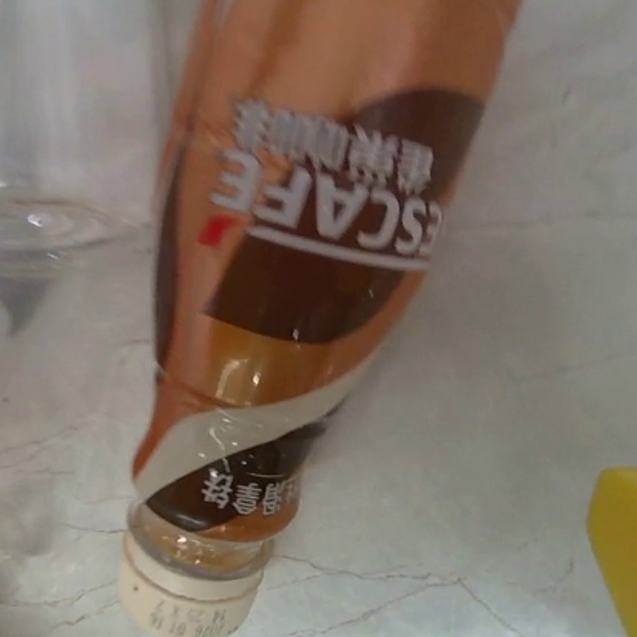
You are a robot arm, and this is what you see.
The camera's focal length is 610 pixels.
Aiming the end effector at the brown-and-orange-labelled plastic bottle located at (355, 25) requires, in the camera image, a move up.
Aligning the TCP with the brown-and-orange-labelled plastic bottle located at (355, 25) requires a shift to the right.
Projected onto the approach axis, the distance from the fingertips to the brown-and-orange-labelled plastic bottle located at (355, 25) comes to 3 centimetres.
